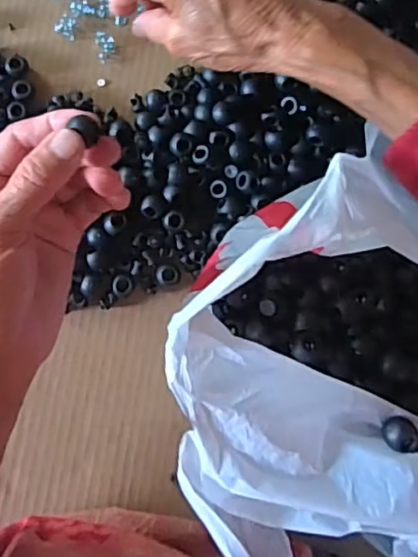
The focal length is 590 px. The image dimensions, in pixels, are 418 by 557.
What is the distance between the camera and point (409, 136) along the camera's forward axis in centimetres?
29.2

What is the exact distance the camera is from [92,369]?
0.390m

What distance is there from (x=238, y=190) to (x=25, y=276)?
0.562ft

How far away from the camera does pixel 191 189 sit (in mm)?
389

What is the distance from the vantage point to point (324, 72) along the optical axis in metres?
0.291

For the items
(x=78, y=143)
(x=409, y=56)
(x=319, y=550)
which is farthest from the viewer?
(x=319, y=550)

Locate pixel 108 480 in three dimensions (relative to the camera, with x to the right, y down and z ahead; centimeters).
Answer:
(-6.5, 12.0, 39.3)

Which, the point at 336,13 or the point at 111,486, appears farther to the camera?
the point at 111,486

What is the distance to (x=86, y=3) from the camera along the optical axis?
1.225 feet

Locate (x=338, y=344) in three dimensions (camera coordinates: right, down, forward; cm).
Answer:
(6.3, 3.0, 33.1)

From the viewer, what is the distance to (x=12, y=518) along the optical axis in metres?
0.378

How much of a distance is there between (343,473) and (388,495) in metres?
0.021

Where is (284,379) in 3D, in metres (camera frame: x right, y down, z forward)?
(0.032, 0.043, 0.300)

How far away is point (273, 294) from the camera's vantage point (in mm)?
330

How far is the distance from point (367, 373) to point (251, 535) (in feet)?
0.352

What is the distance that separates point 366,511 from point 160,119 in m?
0.236

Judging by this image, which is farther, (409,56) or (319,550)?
(319,550)

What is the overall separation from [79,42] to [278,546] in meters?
0.320

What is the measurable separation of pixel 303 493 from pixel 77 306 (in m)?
0.162

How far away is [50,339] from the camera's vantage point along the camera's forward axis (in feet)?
0.931

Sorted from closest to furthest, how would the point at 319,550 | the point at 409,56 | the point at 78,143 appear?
the point at 78,143
the point at 409,56
the point at 319,550

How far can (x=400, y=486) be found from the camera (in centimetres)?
32.0
